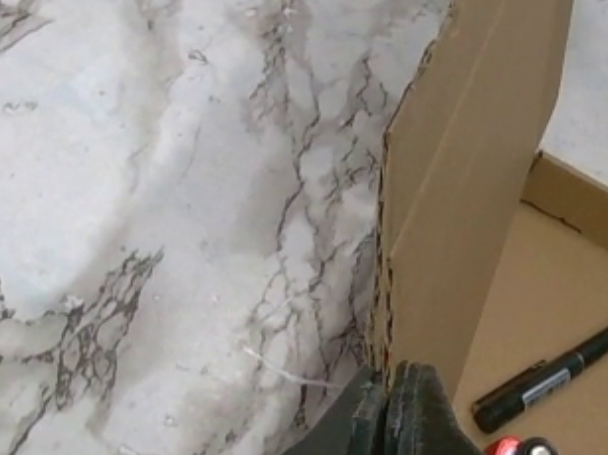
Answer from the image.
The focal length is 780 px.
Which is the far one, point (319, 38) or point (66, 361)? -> point (319, 38)
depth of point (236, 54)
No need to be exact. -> 15 inches
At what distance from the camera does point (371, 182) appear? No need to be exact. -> 14 inches
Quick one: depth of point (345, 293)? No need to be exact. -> 13 inches
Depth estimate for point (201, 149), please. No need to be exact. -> 13 inches
